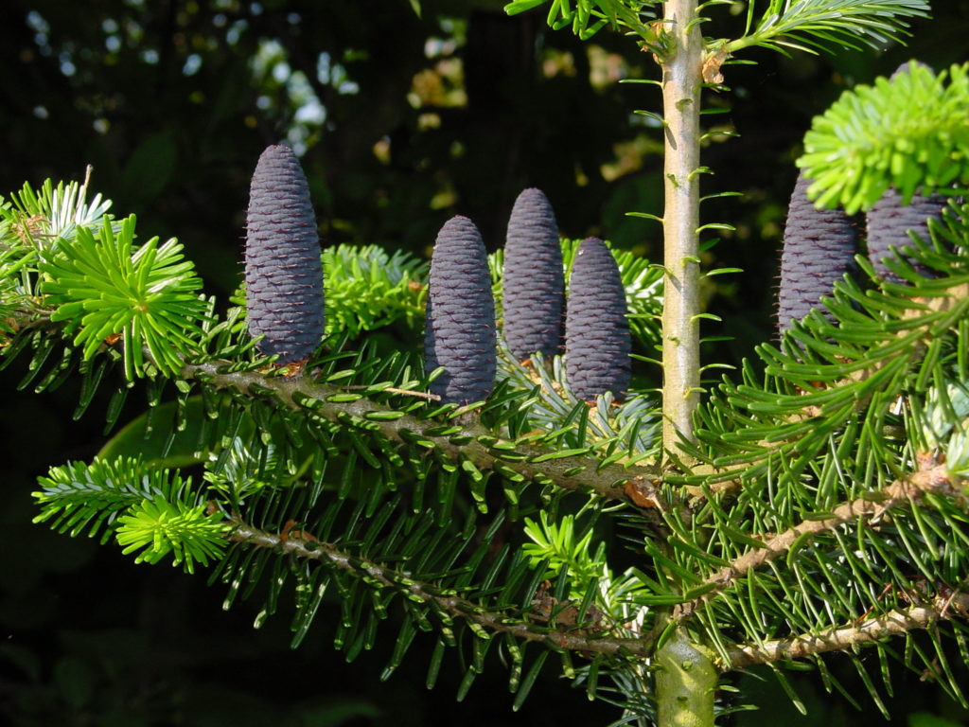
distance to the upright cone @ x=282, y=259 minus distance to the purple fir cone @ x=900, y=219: 3.1 inches
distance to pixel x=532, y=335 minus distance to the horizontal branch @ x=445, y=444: 3.8 inches
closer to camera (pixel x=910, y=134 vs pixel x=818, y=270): Pixel x=910, y=134
